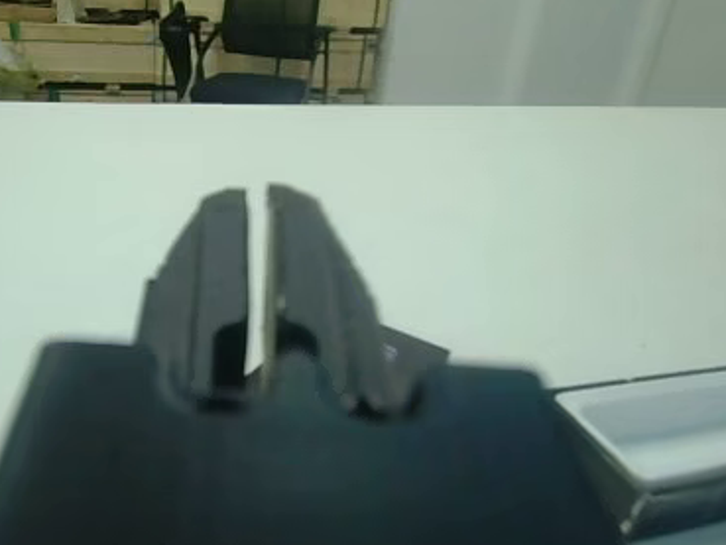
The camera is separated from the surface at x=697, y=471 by 7.8 in.
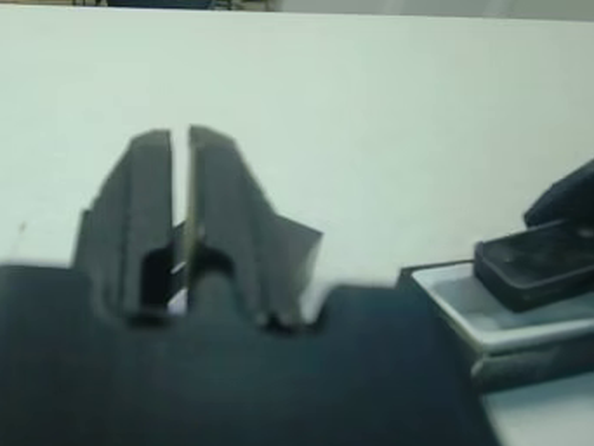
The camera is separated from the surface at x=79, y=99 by 14.2 in.
